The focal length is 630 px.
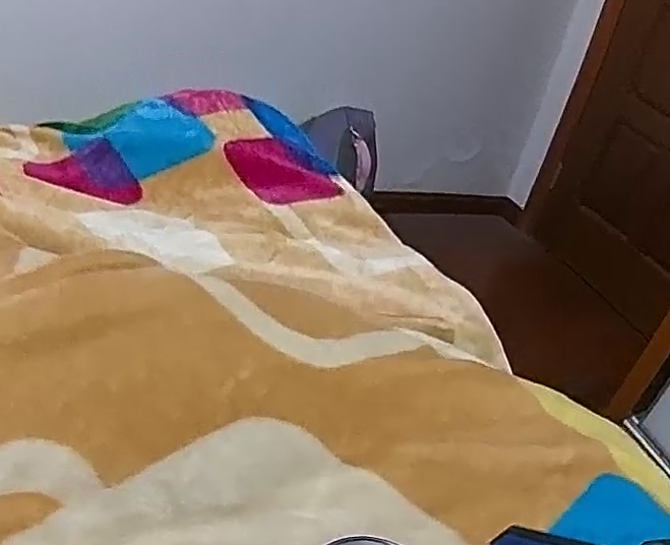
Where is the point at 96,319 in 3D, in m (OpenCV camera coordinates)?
(-0.109, 0.019, 0.272)

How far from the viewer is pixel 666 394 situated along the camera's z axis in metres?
1.170

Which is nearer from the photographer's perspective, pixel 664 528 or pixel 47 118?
pixel 664 528

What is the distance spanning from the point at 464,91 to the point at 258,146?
4.498 feet

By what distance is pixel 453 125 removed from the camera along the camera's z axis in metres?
1.957

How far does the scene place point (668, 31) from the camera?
1656 millimetres

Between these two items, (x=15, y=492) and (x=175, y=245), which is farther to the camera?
(x=175, y=245)

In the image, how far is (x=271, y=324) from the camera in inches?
12.67

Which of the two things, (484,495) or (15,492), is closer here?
(15,492)

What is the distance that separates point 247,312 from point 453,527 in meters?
0.151

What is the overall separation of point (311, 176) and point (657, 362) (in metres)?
0.857

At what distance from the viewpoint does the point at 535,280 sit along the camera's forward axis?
196.2 centimetres

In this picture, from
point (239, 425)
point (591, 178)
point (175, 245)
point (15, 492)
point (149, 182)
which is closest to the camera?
point (15, 492)

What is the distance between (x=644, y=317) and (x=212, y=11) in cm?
150.4

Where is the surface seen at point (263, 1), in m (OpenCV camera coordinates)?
(-0.151, -0.661, 1.404)

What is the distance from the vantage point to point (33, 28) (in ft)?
3.783

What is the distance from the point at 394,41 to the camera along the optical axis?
5.450ft

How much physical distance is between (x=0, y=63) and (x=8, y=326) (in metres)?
1.165

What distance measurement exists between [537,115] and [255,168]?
1733 millimetres

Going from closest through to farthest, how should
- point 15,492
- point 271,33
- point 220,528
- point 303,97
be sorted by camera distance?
1. point 15,492
2. point 220,528
3. point 271,33
4. point 303,97

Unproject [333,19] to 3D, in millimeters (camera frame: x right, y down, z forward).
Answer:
(10, -658, 1526)

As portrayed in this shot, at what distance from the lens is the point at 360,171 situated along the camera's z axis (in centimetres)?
147.9

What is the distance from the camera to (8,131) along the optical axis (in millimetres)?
669
